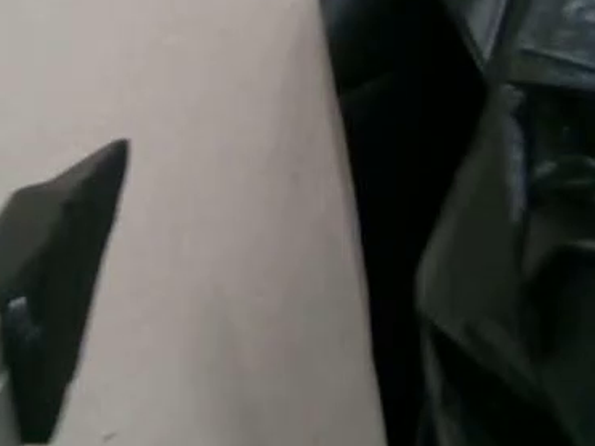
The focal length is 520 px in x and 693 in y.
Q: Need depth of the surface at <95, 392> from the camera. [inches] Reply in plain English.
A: About 10.8 inches from the camera.
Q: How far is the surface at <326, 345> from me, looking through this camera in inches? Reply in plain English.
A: The surface at <326, 345> sits about 12.0 inches away.
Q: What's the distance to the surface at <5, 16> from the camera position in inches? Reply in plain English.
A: The camera is 7.4 inches from the surface at <5, 16>.
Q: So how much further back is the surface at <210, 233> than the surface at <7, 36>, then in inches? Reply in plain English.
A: The surface at <210, 233> sits 2.5 inches further back.
